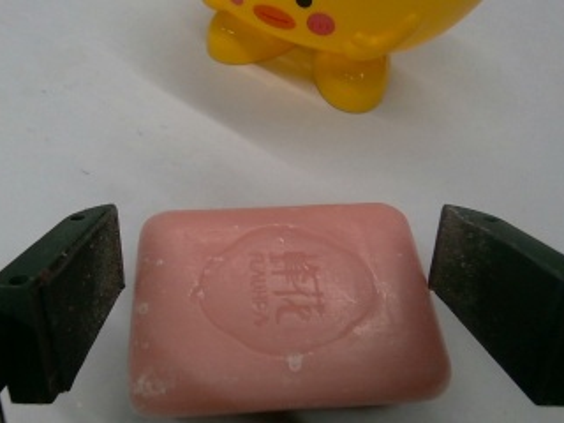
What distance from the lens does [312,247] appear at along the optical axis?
3.46 inches

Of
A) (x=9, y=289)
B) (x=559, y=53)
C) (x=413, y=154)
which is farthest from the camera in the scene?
(x=559, y=53)

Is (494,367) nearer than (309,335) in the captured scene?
No

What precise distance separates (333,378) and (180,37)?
176 millimetres

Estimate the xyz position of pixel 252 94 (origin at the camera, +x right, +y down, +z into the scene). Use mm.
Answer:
(-14, -53, 172)

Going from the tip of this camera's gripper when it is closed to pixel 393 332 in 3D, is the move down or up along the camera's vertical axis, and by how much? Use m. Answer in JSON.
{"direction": "down", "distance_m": 0.019}

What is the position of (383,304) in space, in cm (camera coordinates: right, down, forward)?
(2.1, 1.9, 8.3)

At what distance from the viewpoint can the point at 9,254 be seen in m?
0.122

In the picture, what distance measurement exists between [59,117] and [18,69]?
41 millimetres

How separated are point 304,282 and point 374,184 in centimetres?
8.0

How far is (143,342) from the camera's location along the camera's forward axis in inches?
2.99

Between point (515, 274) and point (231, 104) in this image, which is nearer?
point (515, 274)

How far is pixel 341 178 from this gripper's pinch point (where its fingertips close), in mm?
50

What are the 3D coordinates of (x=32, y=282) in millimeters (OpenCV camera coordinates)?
(-41, 12, 59)

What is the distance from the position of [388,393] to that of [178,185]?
0.319 ft

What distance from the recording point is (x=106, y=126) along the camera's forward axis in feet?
0.508

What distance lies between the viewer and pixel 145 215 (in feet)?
0.443

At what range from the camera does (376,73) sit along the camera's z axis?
165mm

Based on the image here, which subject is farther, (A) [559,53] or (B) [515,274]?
(A) [559,53]

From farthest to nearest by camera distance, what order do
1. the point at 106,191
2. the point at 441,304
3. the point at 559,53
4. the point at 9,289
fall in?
1. the point at 559,53
2. the point at 106,191
3. the point at 441,304
4. the point at 9,289

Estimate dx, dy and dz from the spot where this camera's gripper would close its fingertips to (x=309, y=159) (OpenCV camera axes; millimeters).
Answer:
(13, -27, 43)

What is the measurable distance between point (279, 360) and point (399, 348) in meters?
0.032

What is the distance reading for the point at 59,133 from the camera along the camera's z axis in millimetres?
151

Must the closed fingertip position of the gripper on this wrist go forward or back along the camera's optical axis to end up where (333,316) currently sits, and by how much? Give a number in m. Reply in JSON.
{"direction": "back", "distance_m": 0.032}

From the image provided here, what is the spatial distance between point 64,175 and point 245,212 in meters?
0.090

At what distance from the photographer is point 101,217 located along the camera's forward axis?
0.275 feet

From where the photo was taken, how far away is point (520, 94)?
0.187 meters
